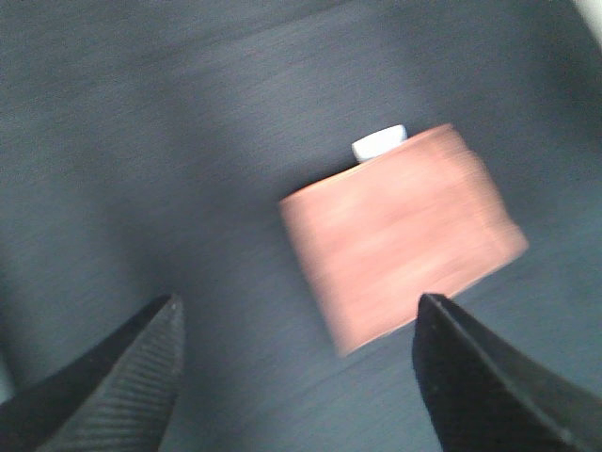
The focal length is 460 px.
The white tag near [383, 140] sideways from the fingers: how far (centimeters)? Right: 8.1 cm
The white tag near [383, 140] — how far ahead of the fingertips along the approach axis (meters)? 0.312 m
